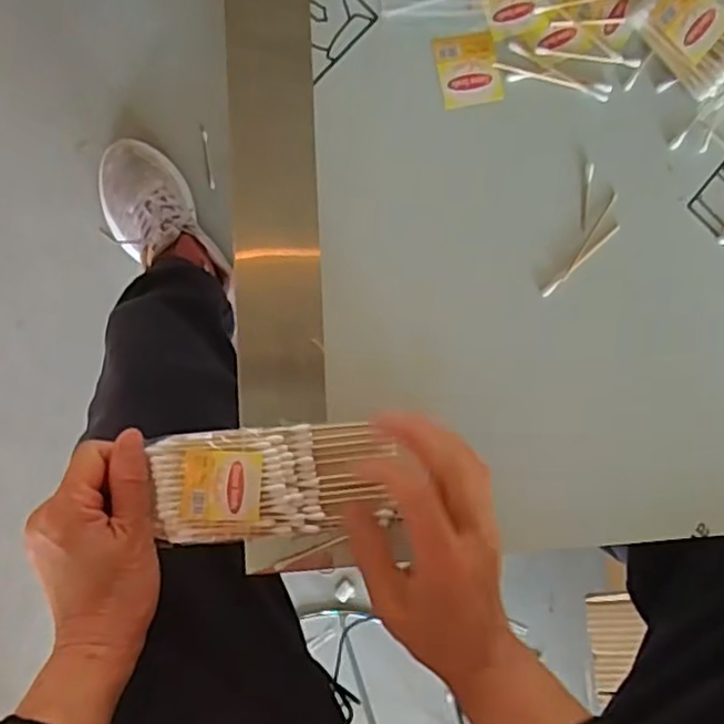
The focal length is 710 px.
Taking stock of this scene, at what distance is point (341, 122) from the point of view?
1.424ft

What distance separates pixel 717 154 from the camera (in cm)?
46.3

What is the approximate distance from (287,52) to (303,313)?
0.158 metres

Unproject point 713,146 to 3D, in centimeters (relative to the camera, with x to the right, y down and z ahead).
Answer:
(23.0, -14.1, 46.2)

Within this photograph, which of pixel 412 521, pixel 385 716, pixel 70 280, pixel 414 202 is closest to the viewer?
pixel 412 521

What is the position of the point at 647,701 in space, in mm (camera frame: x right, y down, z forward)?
(191, 228, 475)

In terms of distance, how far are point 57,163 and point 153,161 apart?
0.394ft

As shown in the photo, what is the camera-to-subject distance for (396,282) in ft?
1.421

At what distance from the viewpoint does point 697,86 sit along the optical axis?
449 millimetres

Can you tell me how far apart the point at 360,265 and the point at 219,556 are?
0.196 meters

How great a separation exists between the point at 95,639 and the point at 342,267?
24.3cm

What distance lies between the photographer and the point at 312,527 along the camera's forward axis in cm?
41.3

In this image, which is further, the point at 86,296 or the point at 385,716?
the point at 86,296

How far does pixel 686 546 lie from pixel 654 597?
51 millimetres

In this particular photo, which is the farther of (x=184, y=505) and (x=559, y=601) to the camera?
(x=559, y=601)

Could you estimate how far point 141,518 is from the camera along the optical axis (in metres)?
0.391

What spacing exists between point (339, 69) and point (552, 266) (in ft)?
0.590

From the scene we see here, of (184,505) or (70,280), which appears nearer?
(184,505)

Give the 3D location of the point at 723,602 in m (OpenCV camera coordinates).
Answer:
(0.245, 0.163, 0.479)

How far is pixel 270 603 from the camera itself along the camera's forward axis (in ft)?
1.533

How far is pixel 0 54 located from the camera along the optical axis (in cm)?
83.7

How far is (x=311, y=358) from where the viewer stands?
425mm

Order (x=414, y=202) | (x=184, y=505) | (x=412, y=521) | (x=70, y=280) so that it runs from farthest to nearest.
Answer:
1. (x=70, y=280)
2. (x=414, y=202)
3. (x=184, y=505)
4. (x=412, y=521)
